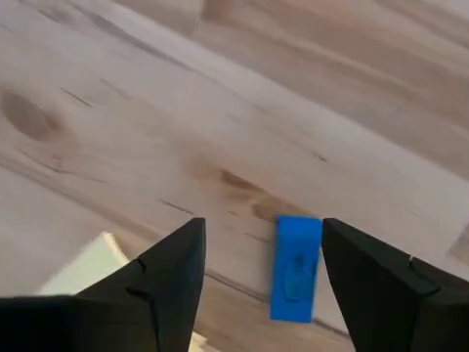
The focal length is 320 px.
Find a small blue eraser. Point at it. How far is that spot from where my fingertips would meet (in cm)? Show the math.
Where the fingertips would meet: at (270, 232), depth ≈ 10.9 cm
Small blue eraser: at (298, 231), depth ≈ 14.2 cm
Ahead = object depth - fingertip depth = 14.2 - 10.9 = 3.3 cm
Right of the fingertips ≈ 1.6 cm
Down from the fingertips ≈ 0.5 cm
Total distance = √(ahead² + right² + down²) = √(3.3² + 1.6² + 0.5²) = 3.7 cm
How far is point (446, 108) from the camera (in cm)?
12.8
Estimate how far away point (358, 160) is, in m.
0.137
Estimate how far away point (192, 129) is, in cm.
14.3
